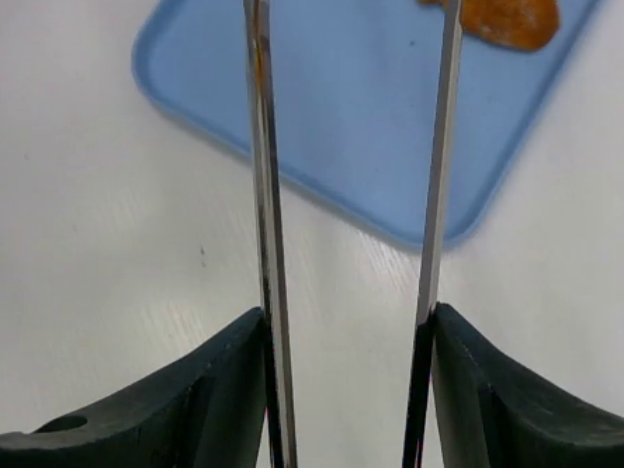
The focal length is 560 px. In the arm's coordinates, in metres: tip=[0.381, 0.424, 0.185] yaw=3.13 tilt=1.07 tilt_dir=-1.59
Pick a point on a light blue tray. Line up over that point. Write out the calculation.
Light blue tray: at (354, 42)
Where the gripper would land: (361, 335)
Offset right in the picture ≈ -0.003 m
Offset up in the picture ≈ 0.166 m
Picture right, in the arm's axes = (cos(yaw), sin(yaw)) = (cos(3.13), sin(3.13)) = (-1.000, 0.012)
Picture up, in the arm's axes = (-sin(yaw), cos(yaw)) = (-0.012, -1.000)
Move = offset right × picture right + offset up × picture up = -0.003 × (-1.000, 0.012) + 0.166 × (-0.012, -1.000) = (0.001, -0.166) m
Goal = tip + move = (0.381, 0.424) + (0.001, -0.166) = (0.382, 0.258) m
Length of the move = √(0.001² + (-0.166)²) = 0.166 m
Lined up to begin with (within 0.02 m)? 0.166 ≥ 0.02, so no
